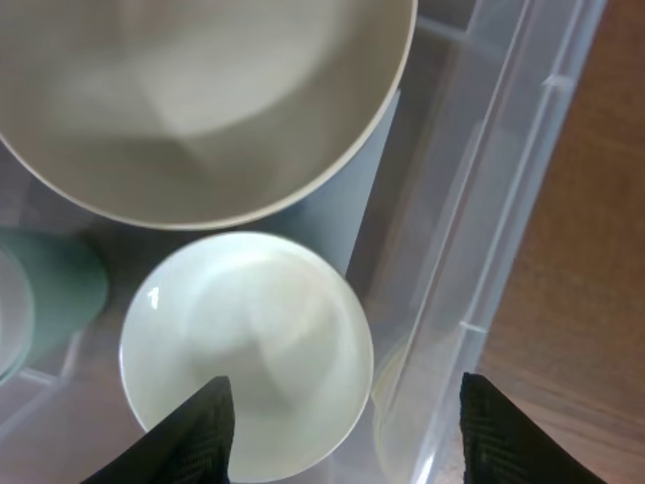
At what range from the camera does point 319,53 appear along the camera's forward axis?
0.231 m

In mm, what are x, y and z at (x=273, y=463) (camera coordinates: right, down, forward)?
(-24, 111, 220)

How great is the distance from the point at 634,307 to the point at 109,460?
0.353 meters

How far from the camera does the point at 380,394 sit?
27.8 centimetres

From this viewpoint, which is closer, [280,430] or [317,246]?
[280,430]

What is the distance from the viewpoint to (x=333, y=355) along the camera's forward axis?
235mm

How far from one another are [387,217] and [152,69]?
0.159 m

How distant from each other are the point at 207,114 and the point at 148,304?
0.346ft

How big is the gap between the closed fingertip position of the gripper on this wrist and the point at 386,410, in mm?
202

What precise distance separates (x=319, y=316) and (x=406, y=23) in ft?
0.498

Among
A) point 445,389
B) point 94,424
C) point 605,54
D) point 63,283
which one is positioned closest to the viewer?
point 445,389

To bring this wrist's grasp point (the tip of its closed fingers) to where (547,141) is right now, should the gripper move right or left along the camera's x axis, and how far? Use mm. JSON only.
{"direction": "right", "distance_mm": 70}

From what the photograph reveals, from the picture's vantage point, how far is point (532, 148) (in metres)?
0.138

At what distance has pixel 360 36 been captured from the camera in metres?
0.218

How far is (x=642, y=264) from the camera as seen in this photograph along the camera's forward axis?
26.9 centimetres

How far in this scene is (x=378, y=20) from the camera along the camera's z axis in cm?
20.7

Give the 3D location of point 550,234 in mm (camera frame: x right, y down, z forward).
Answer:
(144, -5, 270)

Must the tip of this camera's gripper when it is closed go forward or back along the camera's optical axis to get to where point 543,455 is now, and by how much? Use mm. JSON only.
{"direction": "back", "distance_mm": 34}

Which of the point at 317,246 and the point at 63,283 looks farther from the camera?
the point at 317,246

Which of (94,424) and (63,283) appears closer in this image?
(63,283)

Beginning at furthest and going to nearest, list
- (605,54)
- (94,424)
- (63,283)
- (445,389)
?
(94,424)
(605,54)
(63,283)
(445,389)

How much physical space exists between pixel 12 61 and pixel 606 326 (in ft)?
1.200

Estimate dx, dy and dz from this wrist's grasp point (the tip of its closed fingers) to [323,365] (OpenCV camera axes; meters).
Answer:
(-0.002, 0.033, 0.144)

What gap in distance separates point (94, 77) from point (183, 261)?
11.2 cm

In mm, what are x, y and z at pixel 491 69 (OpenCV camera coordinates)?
(105, -107, 265)

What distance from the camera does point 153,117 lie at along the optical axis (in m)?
0.239

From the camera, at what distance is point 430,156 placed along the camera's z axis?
0.269 metres
